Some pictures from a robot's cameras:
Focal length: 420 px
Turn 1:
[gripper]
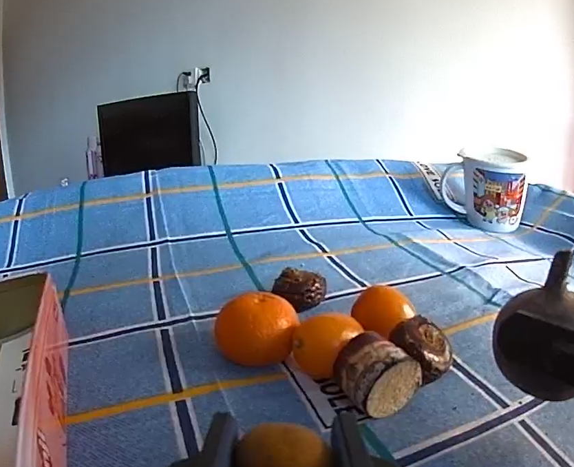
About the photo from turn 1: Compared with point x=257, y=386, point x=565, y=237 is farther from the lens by 23.6cm.
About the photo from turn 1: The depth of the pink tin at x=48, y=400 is 15.1cm.
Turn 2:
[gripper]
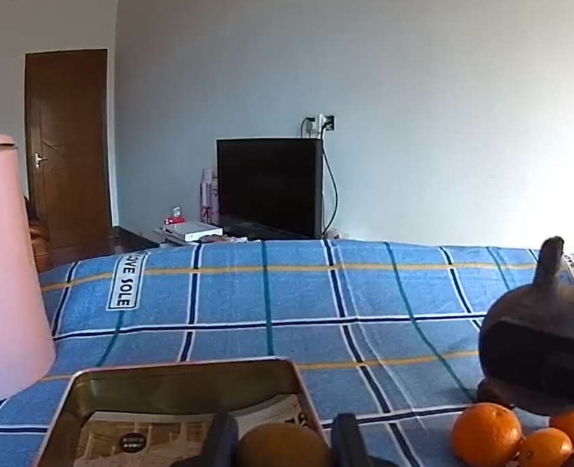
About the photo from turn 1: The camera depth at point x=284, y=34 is 148.2cm.
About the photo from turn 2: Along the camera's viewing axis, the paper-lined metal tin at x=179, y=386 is 26.1cm out.
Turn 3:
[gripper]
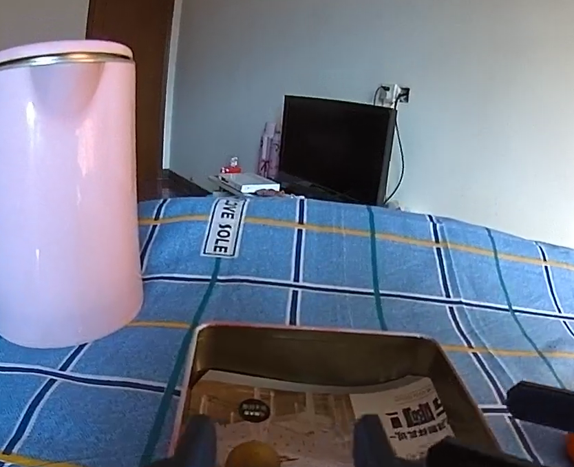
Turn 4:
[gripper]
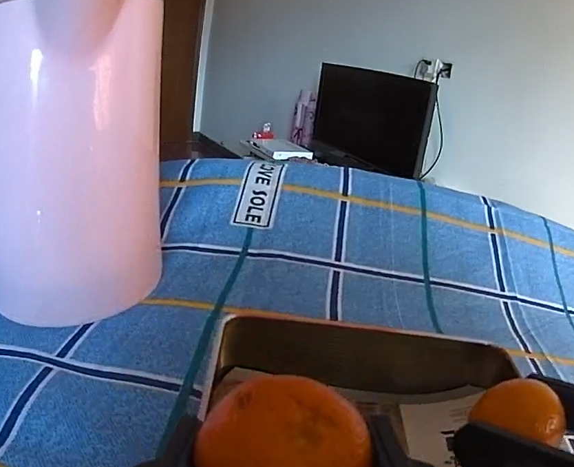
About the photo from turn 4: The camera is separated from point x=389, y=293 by 32.2cm.
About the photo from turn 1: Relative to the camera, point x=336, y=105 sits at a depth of 143.5cm.
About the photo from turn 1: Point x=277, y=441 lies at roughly 9.6cm from the camera.
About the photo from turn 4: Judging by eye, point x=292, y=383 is 10.0cm from the camera.
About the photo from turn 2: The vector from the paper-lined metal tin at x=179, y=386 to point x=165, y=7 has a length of 350.0cm.
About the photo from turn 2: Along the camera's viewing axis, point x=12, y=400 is 27.2cm out.
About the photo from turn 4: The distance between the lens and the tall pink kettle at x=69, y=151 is 20.9cm.
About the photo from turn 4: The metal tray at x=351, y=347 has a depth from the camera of 20.2cm.
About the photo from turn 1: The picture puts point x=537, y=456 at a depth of 14.9cm.
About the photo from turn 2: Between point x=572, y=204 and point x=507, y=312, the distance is 127.6cm.
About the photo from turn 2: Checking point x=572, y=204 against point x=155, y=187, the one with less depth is point x=572, y=204.
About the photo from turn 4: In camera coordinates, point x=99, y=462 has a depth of 14.7cm.
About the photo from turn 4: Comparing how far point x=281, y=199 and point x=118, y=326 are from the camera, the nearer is point x=118, y=326.
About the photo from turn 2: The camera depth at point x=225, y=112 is 249.0cm.
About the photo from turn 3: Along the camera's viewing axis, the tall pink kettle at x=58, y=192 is 24.9cm out.
